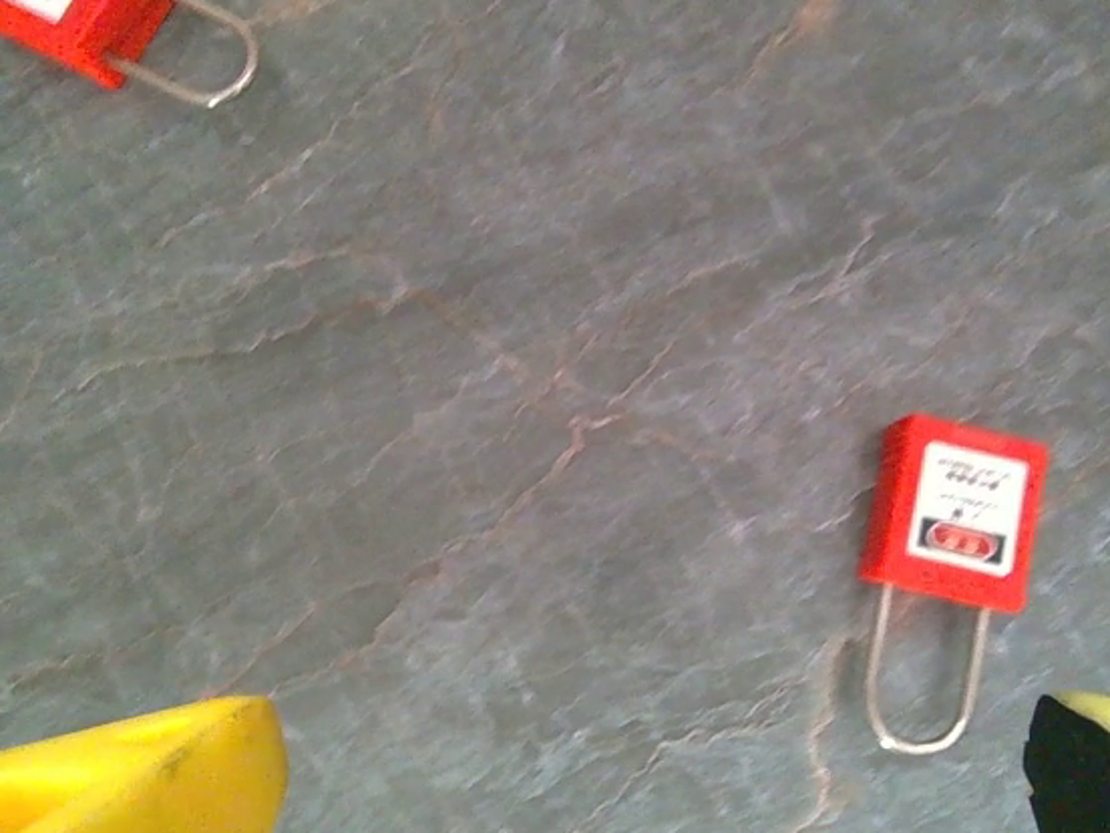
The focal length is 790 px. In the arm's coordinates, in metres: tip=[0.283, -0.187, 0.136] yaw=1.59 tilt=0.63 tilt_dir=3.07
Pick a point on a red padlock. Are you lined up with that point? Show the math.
Red padlock: pixel (91, 15)
Where the gripper would land if it went straight down: (619, 651)
Gap right in the image ≈ -0.149 m
Gap up in the image ≈ 0.178 m
Image right, in the arm's axes = (cos(yaw), sin(yaw)) = (cos(1.59), sin(1.59)) = (-0.019, 1.000)
Image up, in the arm's axes = (-sin(yaw), cos(yaw)) = (-1.000, -0.019)
Move = gap right × image right + gap up × image up = -0.149 × (-0.019, 1.000) + 0.178 × (-1.000, -0.019) = (-0.175, -0.152) m
New position = tip + move = (0.283, -0.187) + (-0.175, -0.152) = (0.108, -0.339) m
Distance to move = √((-0.175)² + (-0.152)²) = 0.232 m
Lined up (within 0.02 m)? 0.232 ≥ 0.02, so no
